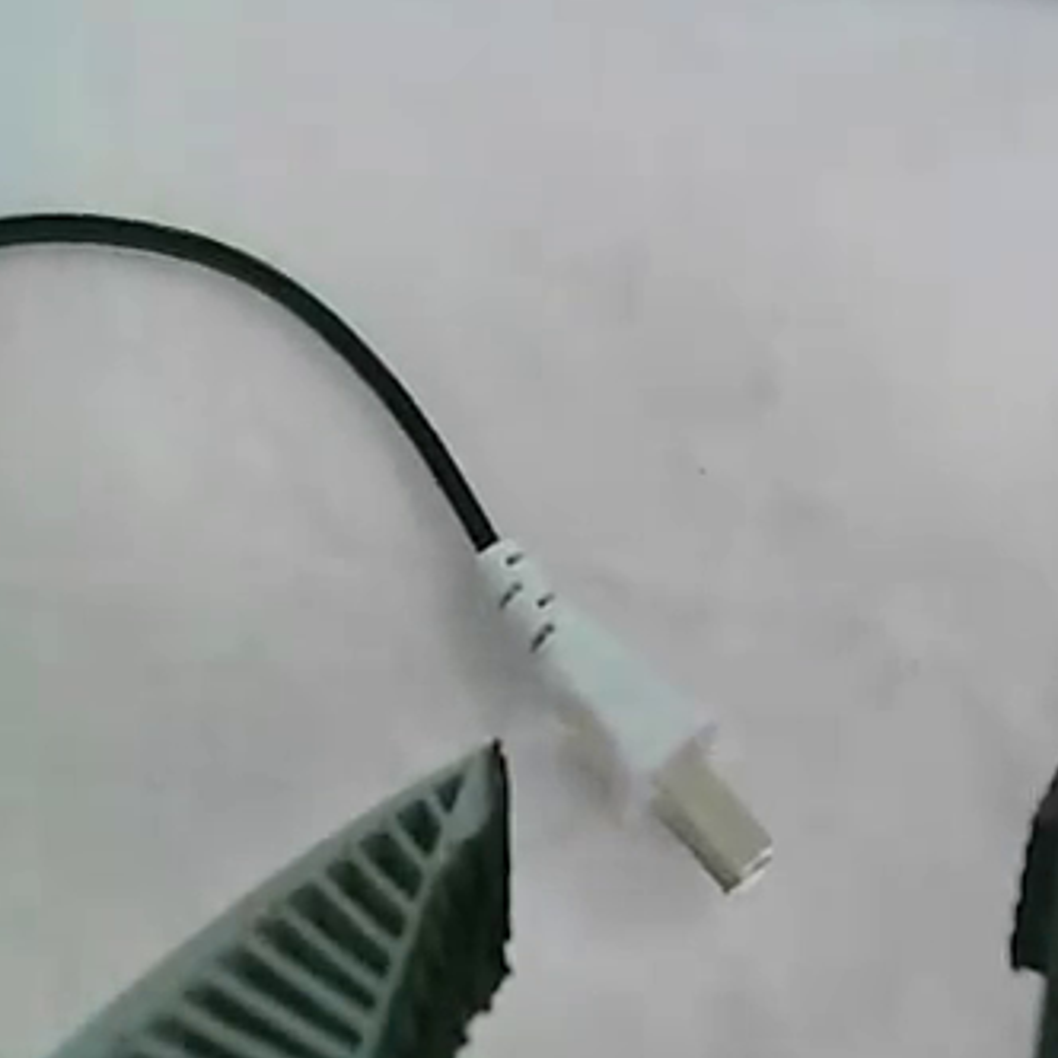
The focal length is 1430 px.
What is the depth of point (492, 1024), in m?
0.18
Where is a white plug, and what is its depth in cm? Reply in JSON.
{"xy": [645, 731], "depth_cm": 16.9}
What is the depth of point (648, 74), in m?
0.21
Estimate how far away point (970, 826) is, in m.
0.18
